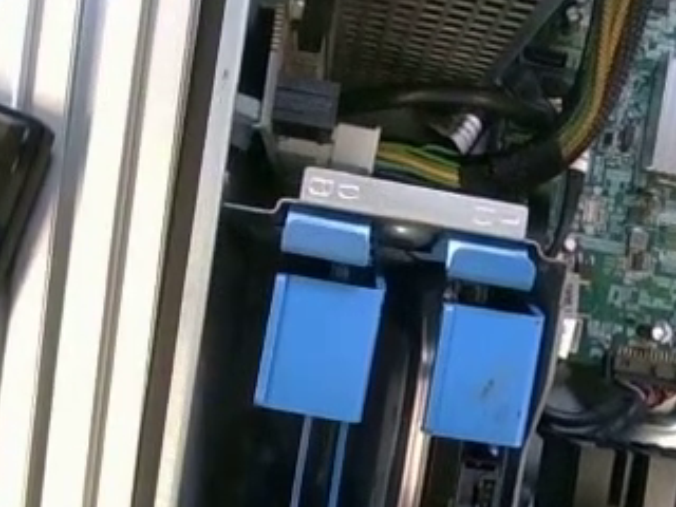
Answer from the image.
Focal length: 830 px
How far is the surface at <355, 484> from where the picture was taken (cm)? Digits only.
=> 19
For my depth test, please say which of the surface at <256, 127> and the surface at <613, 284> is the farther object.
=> surface at <613, 284>
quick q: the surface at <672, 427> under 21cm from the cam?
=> No.
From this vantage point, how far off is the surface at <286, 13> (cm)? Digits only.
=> 18
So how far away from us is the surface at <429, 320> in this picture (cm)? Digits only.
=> 17
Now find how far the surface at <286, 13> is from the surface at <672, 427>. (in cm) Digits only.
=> 22
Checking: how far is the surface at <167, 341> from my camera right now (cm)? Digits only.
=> 15
